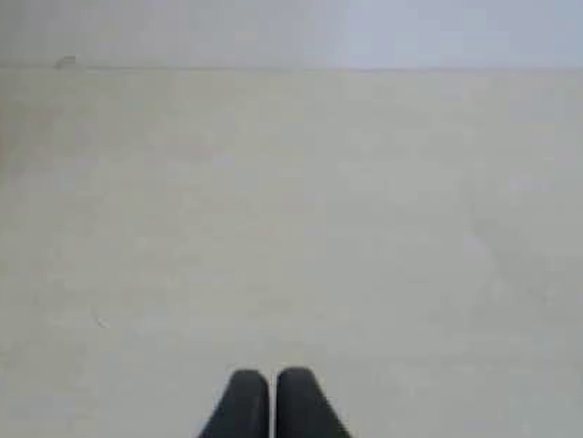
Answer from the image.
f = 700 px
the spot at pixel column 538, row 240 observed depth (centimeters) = 45.1
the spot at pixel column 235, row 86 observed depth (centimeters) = 65.2
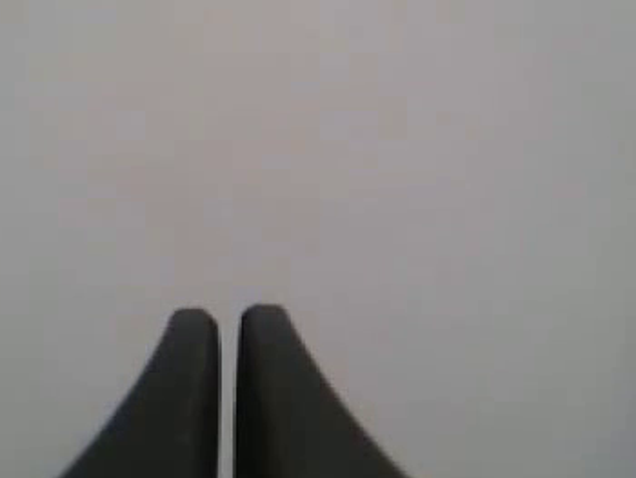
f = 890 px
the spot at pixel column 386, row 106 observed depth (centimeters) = 29.7
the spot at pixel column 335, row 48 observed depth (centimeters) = 29.6
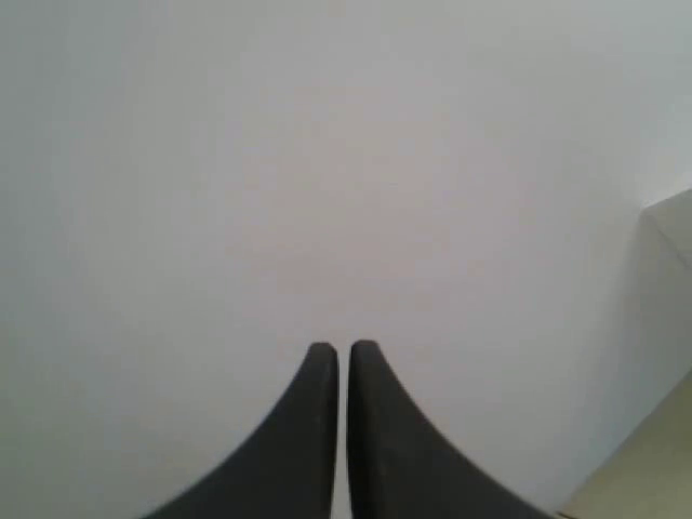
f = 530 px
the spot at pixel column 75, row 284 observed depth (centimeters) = 29.2
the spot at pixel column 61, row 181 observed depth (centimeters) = 31.1
